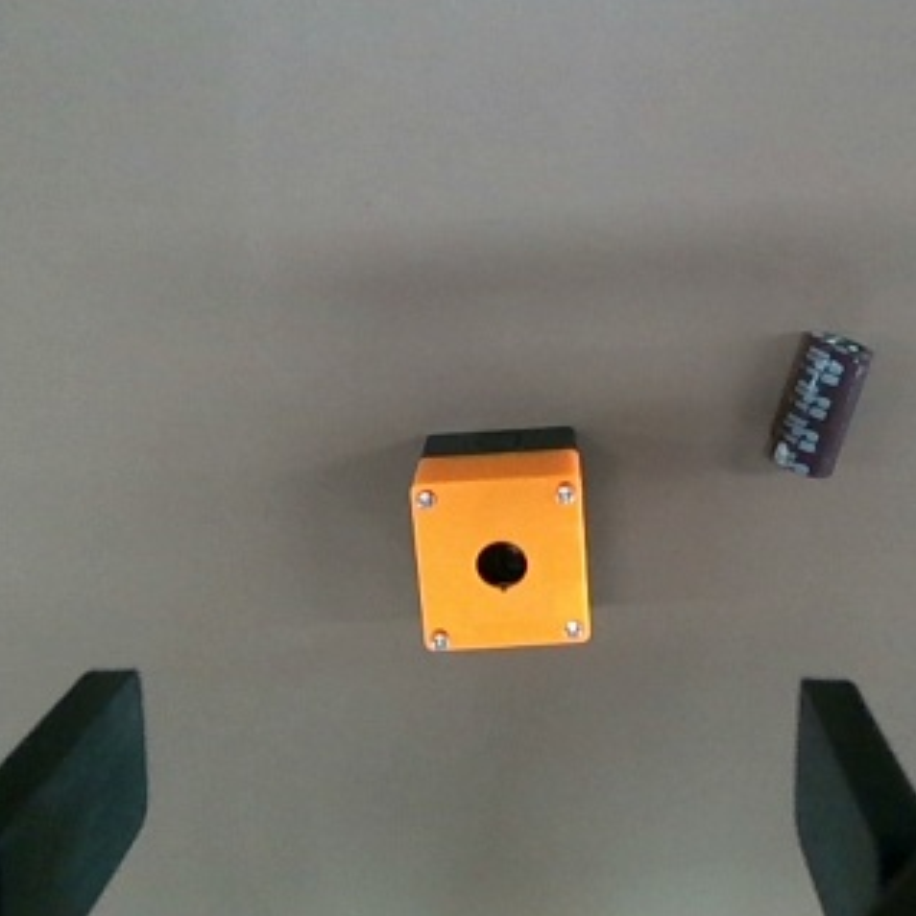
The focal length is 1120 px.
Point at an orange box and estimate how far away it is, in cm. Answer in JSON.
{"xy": [499, 496], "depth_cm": 46.8}
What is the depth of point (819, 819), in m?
0.139
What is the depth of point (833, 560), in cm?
54.3
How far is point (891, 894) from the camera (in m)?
0.103
